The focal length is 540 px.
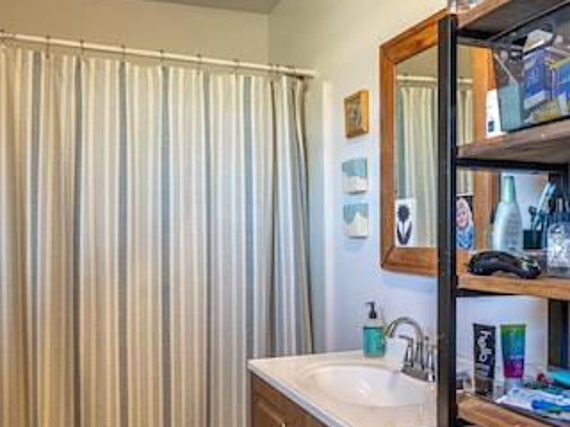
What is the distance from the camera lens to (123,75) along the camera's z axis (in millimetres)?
2180

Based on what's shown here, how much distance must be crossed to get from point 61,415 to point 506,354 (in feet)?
5.46

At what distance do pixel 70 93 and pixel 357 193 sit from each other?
3.83 ft

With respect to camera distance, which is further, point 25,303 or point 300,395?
point 25,303

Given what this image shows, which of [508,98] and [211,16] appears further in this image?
[211,16]

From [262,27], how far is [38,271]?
1.73 meters

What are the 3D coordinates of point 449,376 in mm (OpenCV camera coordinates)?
(320, 319, 1033)

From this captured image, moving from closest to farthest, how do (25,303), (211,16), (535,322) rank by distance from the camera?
(535,322)
(25,303)
(211,16)

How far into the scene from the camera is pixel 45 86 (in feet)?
6.83

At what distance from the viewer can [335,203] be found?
2.36 meters

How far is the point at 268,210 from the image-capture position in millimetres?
2332

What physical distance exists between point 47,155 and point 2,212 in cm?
27

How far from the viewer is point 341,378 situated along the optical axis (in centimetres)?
170

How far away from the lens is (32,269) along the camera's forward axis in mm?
1989

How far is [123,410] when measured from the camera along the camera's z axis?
2080 mm

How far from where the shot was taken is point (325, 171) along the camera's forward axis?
2.42m

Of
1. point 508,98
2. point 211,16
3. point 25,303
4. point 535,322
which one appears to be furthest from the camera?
point 211,16

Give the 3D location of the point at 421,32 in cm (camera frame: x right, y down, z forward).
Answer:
(41, -54, 172)

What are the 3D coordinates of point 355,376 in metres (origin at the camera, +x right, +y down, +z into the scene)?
(0.23, 0.53, 1.71)

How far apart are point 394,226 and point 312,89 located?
91 cm

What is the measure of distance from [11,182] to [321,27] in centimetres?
141

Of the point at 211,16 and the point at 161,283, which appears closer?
the point at 161,283

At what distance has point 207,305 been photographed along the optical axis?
2.22m
